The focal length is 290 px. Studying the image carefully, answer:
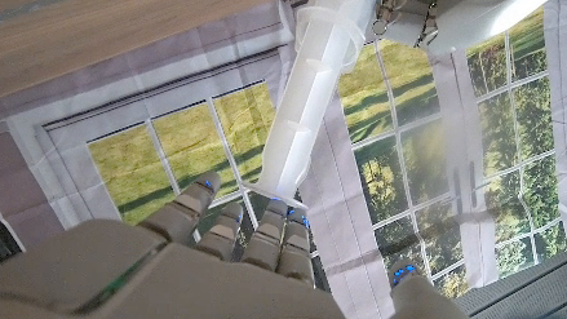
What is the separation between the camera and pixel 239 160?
2.145 feet

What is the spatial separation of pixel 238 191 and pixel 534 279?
1835 millimetres

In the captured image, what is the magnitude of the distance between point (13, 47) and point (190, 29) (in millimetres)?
280

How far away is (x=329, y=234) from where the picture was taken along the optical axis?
695 mm

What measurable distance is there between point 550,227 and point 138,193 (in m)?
1.110

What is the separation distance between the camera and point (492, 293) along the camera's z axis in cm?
149.3

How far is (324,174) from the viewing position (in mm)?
681

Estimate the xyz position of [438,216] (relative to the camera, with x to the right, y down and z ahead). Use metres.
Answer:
(0.414, 0.141, 0.738)

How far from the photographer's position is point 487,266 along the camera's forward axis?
2.532 feet

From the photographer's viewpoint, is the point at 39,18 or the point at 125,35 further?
the point at 125,35

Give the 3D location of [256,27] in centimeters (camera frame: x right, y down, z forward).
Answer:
(-5.4, -24.8, 63.8)

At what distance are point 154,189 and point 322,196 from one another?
37.3 centimetres

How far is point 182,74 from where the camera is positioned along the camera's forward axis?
622 millimetres

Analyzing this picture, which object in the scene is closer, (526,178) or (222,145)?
(222,145)

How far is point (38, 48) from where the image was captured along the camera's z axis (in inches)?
17.86

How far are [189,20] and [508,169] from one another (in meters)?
0.842

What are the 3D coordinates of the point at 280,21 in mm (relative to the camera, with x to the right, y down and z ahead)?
(-3, -264, 646)

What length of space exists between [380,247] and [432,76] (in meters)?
0.400

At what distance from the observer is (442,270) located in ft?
2.455

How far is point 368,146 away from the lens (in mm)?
687

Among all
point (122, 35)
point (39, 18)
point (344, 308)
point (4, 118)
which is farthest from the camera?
point (344, 308)

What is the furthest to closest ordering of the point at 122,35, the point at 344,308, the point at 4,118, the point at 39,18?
1. the point at 344,308
2. the point at 4,118
3. the point at 122,35
4. the point at 39,18

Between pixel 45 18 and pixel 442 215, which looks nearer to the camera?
pixel 45 18
